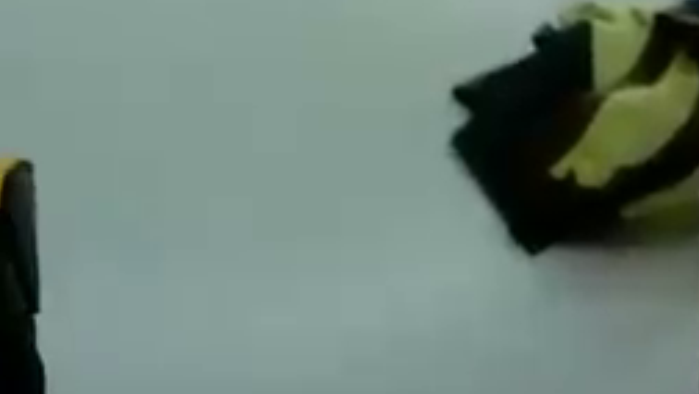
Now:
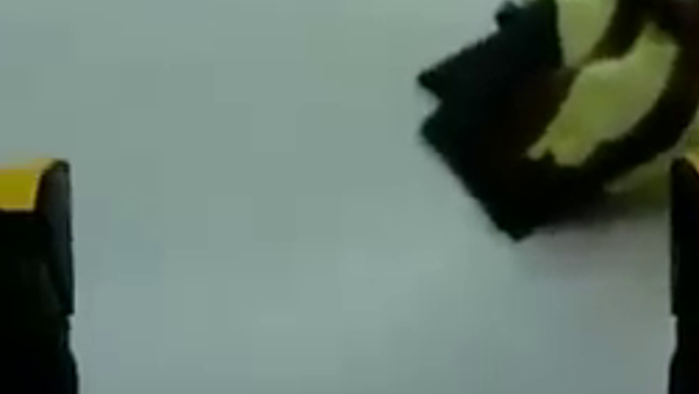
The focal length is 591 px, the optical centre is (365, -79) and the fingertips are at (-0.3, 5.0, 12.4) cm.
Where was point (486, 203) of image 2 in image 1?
[507, 217]
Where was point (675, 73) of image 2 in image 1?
out of view
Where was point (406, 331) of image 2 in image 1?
[417, 334]
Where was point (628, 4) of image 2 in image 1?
[662, 34]
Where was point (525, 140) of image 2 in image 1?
[549, 159]
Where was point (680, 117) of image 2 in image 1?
out of view
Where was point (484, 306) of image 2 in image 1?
[497, 318]
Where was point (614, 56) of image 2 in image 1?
[643, 84]
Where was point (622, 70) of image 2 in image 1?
[649, 98]
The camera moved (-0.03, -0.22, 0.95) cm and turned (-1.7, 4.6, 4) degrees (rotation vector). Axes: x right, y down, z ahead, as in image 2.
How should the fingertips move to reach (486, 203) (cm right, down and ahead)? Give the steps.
Match in image 1: (507, 217)
Lens distortion: too large to triangulate
Depth ≈ 25.0 cm
Right of the camera ≈ 5.7 cm
Down from the camera ≈ 13.2 cm
From the fingertips = (right, down, depth) - fingertips = (5.7, 13.2, 25.0) - (-0.3, 5.0, 12.4) = (6.0, 8.2, 12.6) cm
If I closed now, would that point be between the fingertips? no
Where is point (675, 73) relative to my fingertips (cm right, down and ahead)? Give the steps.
Match in image 1: out of view, so can't triangulate
Depth ≈ 23.1 cm
Right of the camera ≈ 13.8 cm
Down from the camera ≈ 6.8 cm
From the fingertips = (right, down, depth) - fingertips = (13.8, 6.8, 23.1) - (-0.3, 5.0, 12.4) = (14.1, 1.8, 10.7) cm
If I closed now, would that point be between the fingertips? no
